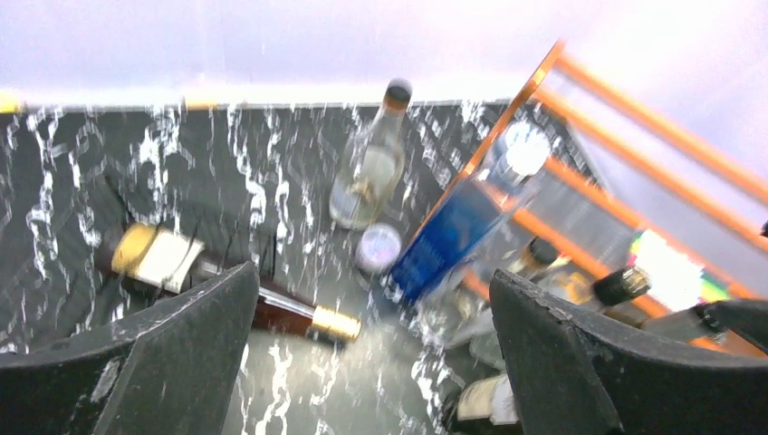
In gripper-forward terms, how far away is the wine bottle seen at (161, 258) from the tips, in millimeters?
173 mm
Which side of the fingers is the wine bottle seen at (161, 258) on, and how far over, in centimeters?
24.8 cm left
